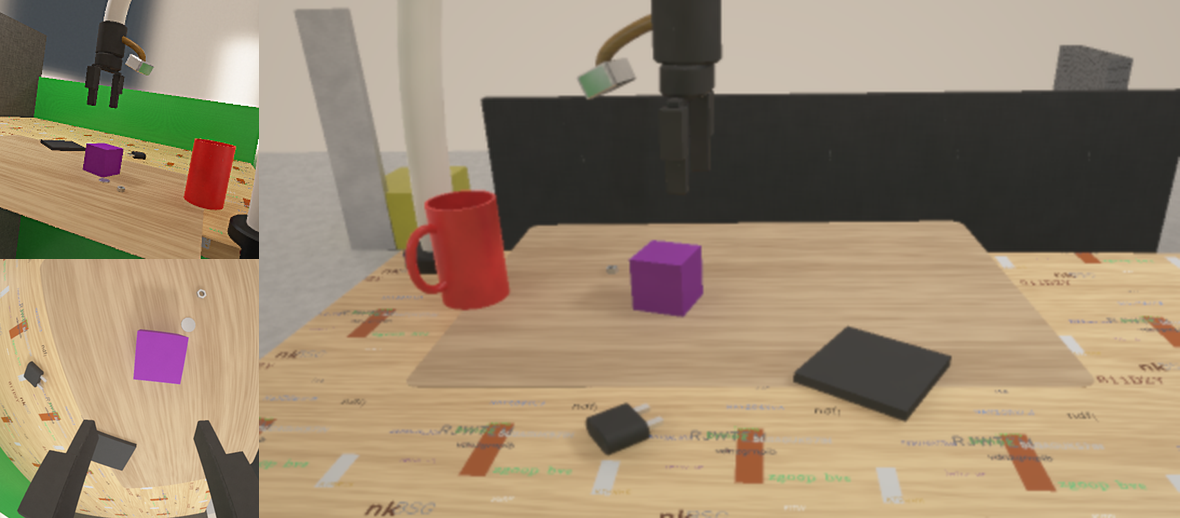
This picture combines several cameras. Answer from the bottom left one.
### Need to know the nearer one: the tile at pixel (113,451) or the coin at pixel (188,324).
the coin

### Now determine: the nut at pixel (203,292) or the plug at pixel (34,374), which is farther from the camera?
the plug

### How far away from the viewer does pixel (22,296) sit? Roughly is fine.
20 cm

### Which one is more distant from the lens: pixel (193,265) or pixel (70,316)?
pixel (70,316)

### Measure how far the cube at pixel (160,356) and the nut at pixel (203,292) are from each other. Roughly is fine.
13 cm

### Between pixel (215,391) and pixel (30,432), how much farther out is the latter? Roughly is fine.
11 cm

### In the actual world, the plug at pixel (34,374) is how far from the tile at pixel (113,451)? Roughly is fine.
23 cm

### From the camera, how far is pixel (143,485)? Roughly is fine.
38 cm

